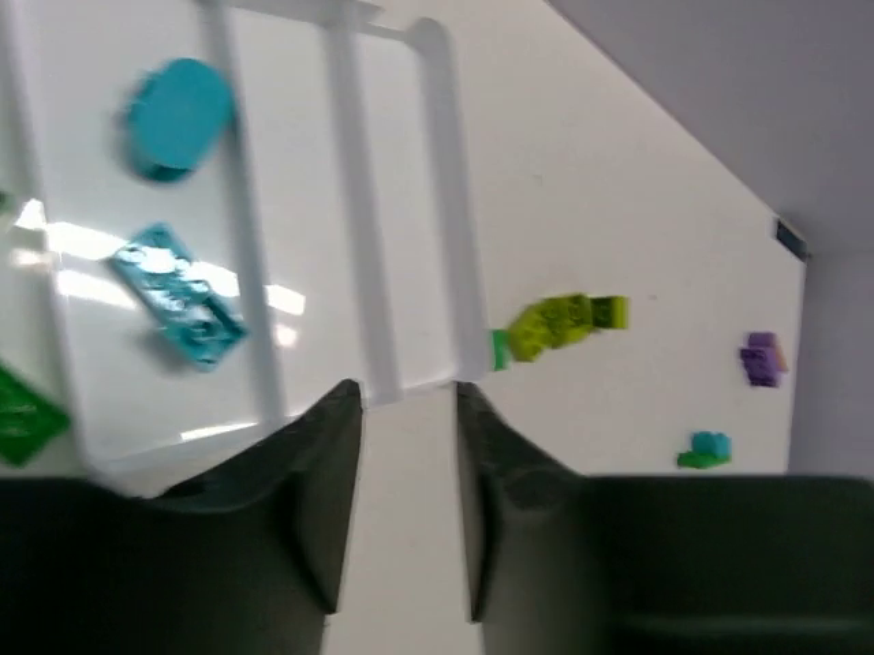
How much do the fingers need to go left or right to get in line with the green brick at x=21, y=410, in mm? Left: 186mm
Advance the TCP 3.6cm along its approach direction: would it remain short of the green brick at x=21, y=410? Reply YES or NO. YES
